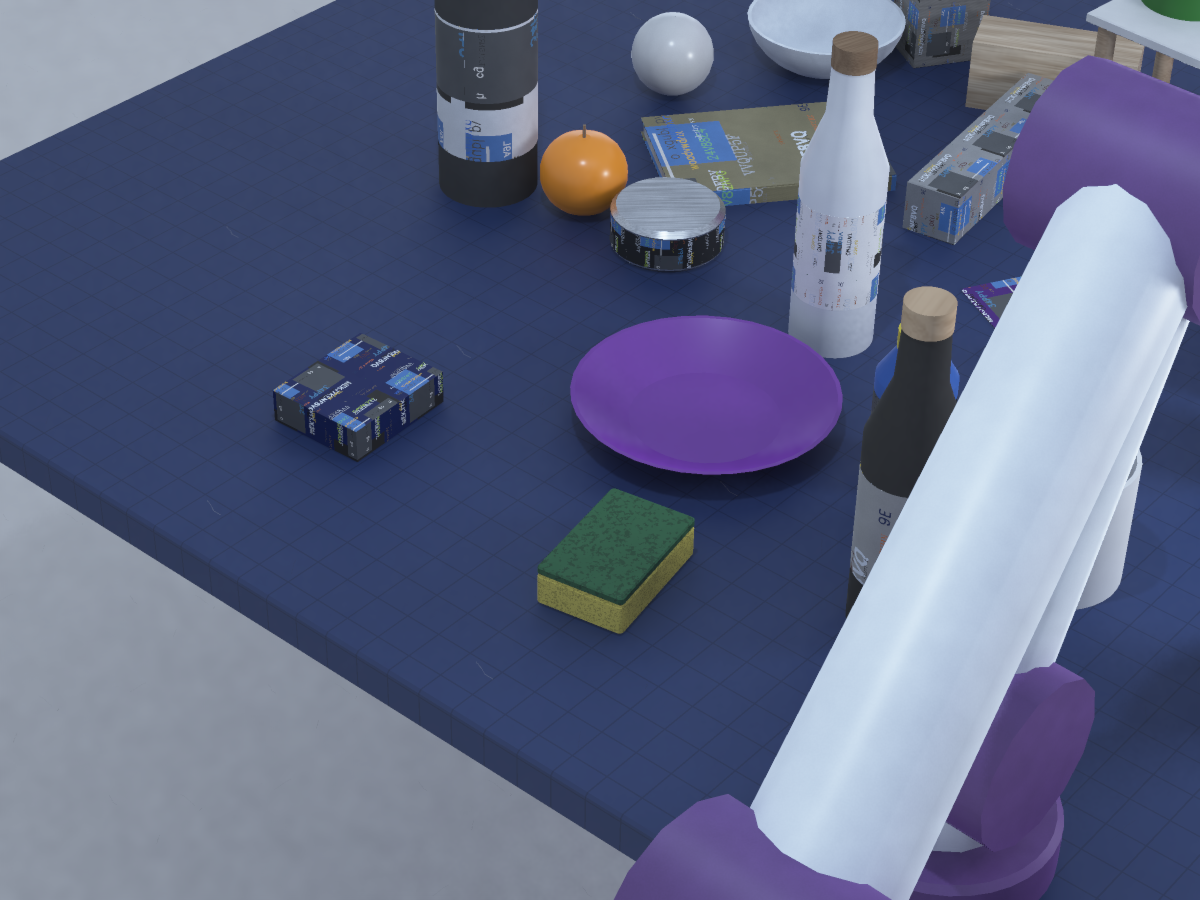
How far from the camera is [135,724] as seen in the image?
261.7 cm

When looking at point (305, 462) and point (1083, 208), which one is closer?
point (1083, 208)

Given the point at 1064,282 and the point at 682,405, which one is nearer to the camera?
the point at 1064,282

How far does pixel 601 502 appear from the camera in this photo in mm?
1577

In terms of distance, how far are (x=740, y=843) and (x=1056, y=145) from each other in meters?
0.39

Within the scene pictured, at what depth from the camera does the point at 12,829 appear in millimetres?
2494

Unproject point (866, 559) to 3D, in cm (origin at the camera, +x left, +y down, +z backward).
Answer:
(-15.8, 6.5, -148.8)

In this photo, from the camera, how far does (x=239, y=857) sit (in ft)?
8.10

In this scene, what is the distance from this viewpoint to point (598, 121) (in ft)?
6.63

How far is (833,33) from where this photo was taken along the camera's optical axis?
6.993 feet

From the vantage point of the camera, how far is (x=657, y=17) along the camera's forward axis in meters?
2.03

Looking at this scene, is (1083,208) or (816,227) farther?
(816,227)

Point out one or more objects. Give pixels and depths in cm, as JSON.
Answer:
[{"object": "bowl", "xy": [815, 26], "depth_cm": 213.4}, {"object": "sponge", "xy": [615, 560], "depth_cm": 153.1}]

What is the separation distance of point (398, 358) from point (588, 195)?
245 millimetres

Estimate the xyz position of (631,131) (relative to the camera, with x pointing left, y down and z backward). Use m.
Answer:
(-0.025, -0.254, -2.007)

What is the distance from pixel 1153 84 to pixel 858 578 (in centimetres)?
39.7

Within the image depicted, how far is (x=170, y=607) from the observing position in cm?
276.7

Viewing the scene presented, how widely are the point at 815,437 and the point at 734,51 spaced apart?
0.57 metres
